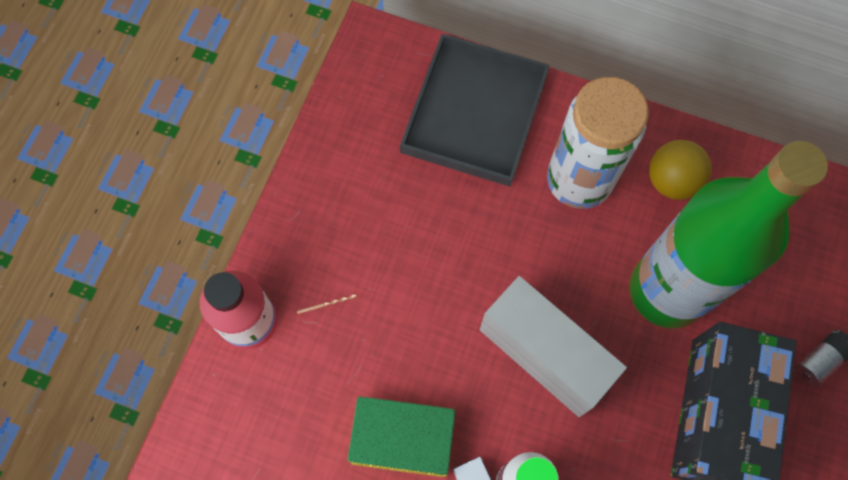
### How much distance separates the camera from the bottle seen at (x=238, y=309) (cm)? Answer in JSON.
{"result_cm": 71}

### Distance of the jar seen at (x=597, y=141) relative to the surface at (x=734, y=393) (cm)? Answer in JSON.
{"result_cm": 23}

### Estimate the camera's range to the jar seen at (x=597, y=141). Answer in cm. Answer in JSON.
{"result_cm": 70}

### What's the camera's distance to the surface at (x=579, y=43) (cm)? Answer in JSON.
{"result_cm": 101}

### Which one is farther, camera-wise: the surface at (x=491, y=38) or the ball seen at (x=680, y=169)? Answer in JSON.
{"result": "surface at (x=491, y=38)"}

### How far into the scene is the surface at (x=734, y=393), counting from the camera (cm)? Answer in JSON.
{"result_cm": 71}

